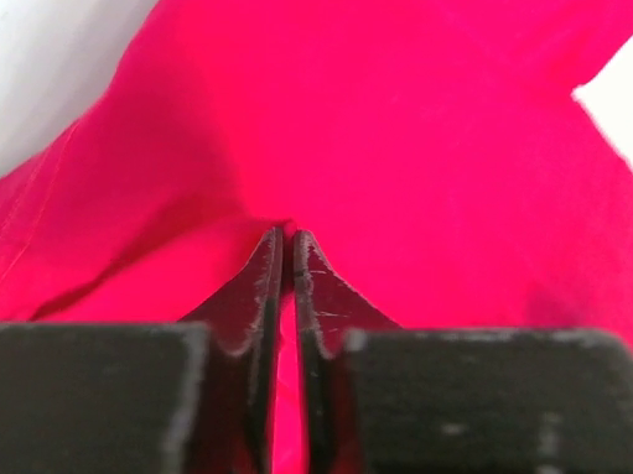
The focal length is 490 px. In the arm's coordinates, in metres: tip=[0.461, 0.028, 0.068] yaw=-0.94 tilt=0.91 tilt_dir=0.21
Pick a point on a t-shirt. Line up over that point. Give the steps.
T-shirt: pixel (388, 71)
Going straight down, the gripper lands at: (231, 222)
Offset right in the picture ≈ 0.077 m
Offset up in the picture ≈ 0.064 m
Picture right, in the arm's axes = (cos(yaw), sin(yaw)) = (cos(-0.94), sin(-0.94)) = (0.590, -0.808)
Picture up, in the arm's axes = (-sin(yaw), cos(yaw)) = (0.808, 0.590)
Move = offset right × picture right + offset up × picture up = 0.077 × (0.590, -0.808) + 0.064 × (0.808, 0.590) = (0.097, -0.024) m
New position = tip + move = (0.461, 0.028) + (0.097, -0.024) = (0.558, 0.004) m
Length of the move = √(0.097² + (-0.024)²) = 0.100 m
Lined up already (within 0.02 m)? 0.100 ≥ 0.02, so no
